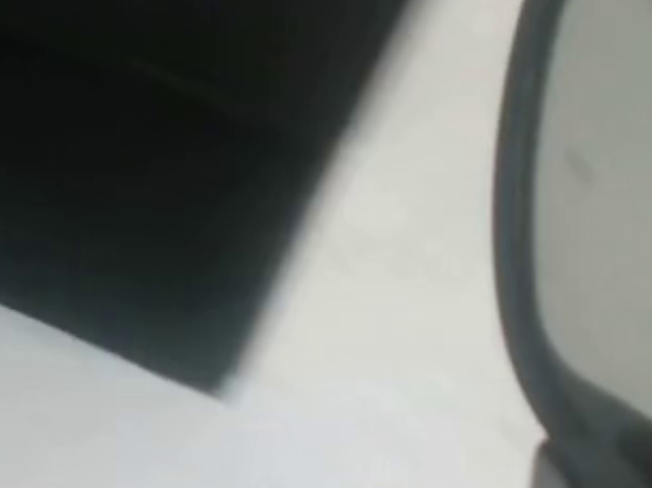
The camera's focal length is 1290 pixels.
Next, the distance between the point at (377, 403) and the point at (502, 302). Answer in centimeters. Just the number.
3.8
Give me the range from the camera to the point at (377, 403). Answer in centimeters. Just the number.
31.5
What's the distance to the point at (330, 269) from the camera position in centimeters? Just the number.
31.3
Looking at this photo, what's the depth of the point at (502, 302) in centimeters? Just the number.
31.5
